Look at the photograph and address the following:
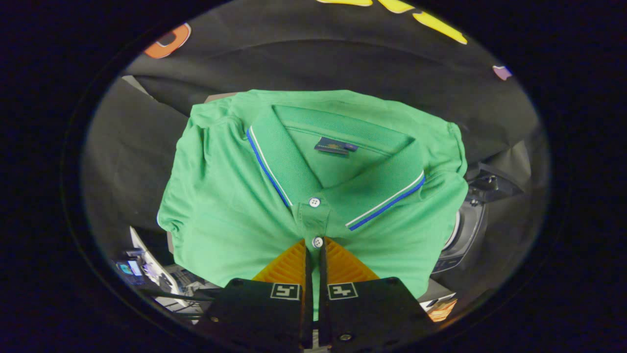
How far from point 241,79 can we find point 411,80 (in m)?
0.64

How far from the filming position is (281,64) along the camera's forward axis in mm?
399

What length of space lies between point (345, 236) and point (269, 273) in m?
0.09

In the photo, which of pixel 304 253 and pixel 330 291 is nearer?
pixel 330 291

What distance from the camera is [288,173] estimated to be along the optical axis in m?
0.17

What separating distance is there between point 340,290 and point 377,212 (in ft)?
0.33

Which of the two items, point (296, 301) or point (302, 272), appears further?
point (302, 272)

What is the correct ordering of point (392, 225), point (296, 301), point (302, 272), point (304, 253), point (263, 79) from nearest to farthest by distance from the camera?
1. point (296, 301)
2. point (302, 272)
3. point (304, 253)
4. point (392, 225)
5. point (263, 79)

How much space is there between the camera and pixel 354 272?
0.09 metres

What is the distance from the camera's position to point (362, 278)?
0.264 feet

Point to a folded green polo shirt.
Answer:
(235,211)

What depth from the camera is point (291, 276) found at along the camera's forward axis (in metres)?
0.08

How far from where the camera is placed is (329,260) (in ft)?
0.35

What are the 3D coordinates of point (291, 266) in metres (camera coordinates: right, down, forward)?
(-0.018, 0.067, 0.097)

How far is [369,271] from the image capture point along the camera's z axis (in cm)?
8.6

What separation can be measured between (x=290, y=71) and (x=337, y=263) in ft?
2.04

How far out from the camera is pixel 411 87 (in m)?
0.38

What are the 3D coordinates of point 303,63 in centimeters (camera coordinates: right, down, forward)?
(-4.5, -45.6, 38.6)
